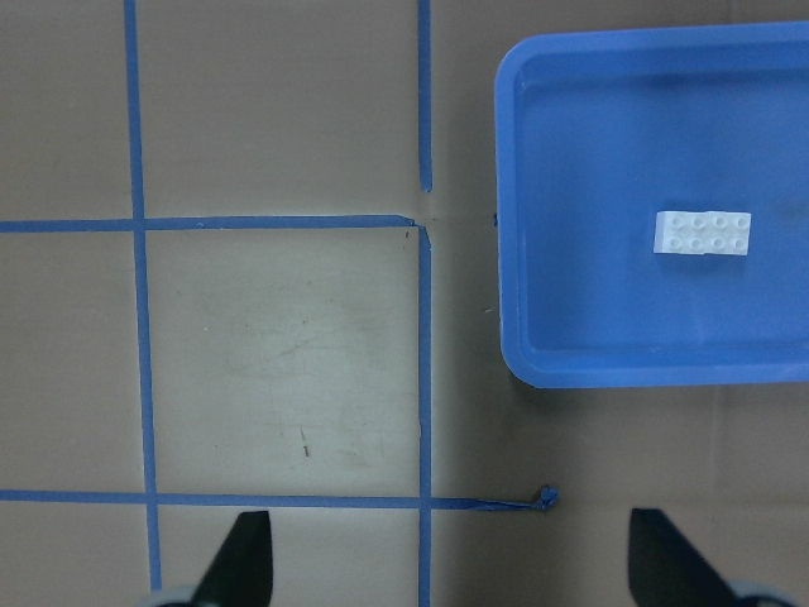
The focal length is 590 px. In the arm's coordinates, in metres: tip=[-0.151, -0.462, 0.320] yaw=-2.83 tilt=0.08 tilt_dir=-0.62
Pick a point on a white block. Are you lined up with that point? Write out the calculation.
White block: at (717, 233)
Spot straight below the gripper: (444, 354)
Error right in the image ≈ 0.210 m
Error up in the image ≈ 0.093 m
Image right, in the arm's axes = (cos(yaw), sin(yaw)) = (cos(-2.83), sin(-2.83)) = (-0.952, -0.307)
Image up, in the arm's axes = (-sin(yaw), cos(yaw)) = (0.307, -0.952)
Move = error right · image right + error up · image up = 0.210 · (-0.952, -0.307) + 0.093 · (0.307, -0.952) = (-0.171, -0.153) m
New position = tip + move = (-0.151, -0.462) + (-0.171, -0.153) = (-0.322, -0.615) m
Distance to move = √((-0.171)² + (-0.153)²) = 0.229 m
Lined up (within 0.02 m)? 0.229 ≥ 0.02, so no
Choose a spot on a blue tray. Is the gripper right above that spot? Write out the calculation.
Blue tray: at (625, 127)
Spot straight below the gripper: (444, 354)
Error right in the image ≈ 0.145 m
Error up in the image ≈ 0.178 m
Image right, in the arm's axes = (cos(yaw), sin(yaw)) = (cos(-2.83), sin(-2.83)) = (-0.952, -0.307)
Image up, in the arm's axes = (-sin(yaw), cos(yaw)) = (0.307, -0.952)
Move = error right · image right + error up · image up = 0.145 · (-0.952, -0.307) + 0.178 · (0.307, -0.952) = (-0.083, -0.214) m
New position = tip + move = (-0.151, -0.462) + (-0.083, -0.214) = (-0.234, -0.676) m
Distance to move = √((-0.083)² + (-0.214)²) = 0.230 m
Lined up (within 0.02 m)? 0.230 ≥ 0.02, so no
